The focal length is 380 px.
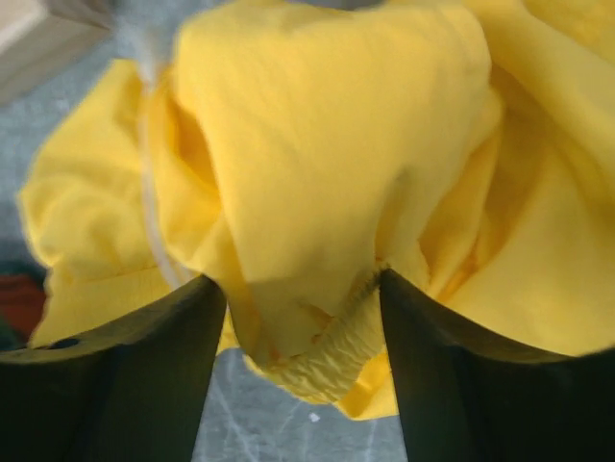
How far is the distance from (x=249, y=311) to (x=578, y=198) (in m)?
0.147

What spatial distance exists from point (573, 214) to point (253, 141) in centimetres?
14.2

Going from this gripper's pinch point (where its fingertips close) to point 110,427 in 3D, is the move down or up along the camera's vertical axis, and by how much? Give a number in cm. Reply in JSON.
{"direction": "down", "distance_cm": 1.8}

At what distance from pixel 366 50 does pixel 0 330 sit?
1.299 ft

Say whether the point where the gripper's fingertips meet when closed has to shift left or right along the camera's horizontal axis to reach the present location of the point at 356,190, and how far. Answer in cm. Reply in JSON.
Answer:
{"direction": "right", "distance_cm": 1.8}

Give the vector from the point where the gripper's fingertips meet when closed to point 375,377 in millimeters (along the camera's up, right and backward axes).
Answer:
(-61, 38, -53)

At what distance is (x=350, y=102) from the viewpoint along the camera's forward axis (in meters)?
0.117

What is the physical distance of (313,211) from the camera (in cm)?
11.8

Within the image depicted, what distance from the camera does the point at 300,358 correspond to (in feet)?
0.461

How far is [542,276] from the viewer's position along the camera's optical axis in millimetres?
167

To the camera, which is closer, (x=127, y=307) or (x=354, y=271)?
(x=354, y=271)

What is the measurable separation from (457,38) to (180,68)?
0.315 feet

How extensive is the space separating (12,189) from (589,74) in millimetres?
493

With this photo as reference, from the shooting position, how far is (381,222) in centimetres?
12.9

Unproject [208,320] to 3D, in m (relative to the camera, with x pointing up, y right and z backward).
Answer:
(-0.030, -0.035, -0.124)

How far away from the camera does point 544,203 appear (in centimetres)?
16.5

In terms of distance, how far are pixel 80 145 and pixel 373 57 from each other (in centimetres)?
19.7

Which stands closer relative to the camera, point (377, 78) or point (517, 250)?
point (377, 78)

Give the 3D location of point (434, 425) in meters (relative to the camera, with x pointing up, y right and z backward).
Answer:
(-0.042, 0.026, -0.080)

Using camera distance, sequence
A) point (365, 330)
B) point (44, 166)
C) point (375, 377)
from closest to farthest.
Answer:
point (365, 330) → point (375, 377) → point (44, 166)

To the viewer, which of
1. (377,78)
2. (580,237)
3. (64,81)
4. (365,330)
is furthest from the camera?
(64,81)

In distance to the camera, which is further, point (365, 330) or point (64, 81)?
point (64, 81)

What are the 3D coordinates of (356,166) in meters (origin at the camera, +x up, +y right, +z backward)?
(0.020, 0.013, -0.118)

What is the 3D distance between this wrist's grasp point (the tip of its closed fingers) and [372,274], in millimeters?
30

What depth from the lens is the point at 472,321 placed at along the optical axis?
91mm

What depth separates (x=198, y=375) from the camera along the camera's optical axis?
114 mm

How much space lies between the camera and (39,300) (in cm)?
39.1
